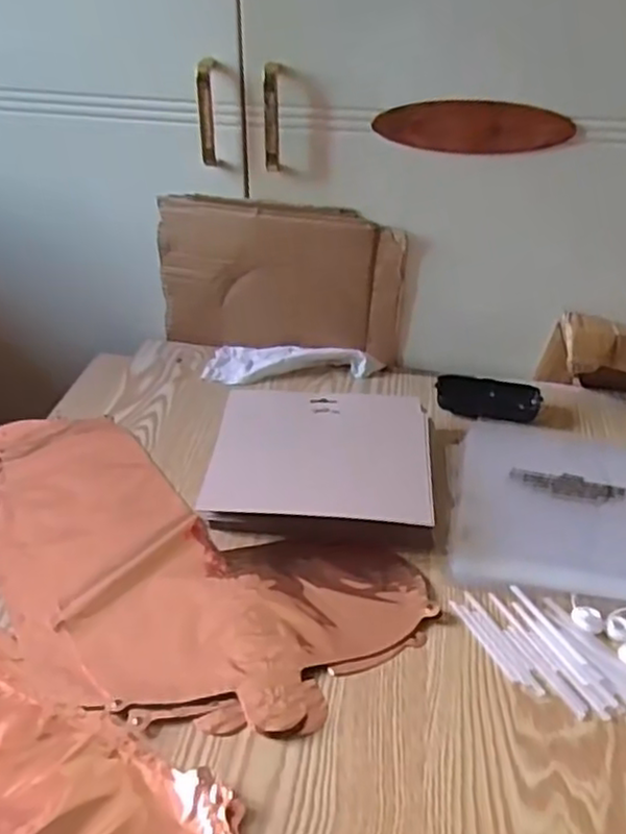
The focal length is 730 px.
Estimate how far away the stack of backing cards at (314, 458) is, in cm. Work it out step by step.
Endpoints: (200, 489), (435, 511)
Actual span ≈ 21.8 cm
Span in the image = √((435 - 200)² + (511 - 489)²) = 236 px
Depth = focal length · actual span / span in the image = 730 · 21.8 / 236 = 67.4 cm
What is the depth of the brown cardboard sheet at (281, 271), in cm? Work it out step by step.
Endpoints: (160, 268), (403, 291)
Actual span ≈ 27.8 cm
Span in the image = √((403 - 160)² + (291 - 268)²) = 244 px
Depth = focal length · actual span / span in the image = 730 · 27.8 / 244 = 83.2 cm
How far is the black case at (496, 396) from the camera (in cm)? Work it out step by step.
Endpoints: (436, 392), (541, 405)
Actual span ≈ 11.4 cm
Span in the image = √((541 - 436)² + (405 - 392)²) = 106 px
Depth = focal length · actual span / span in the image = 730 · 11.4 / 106 = 78.5 cm
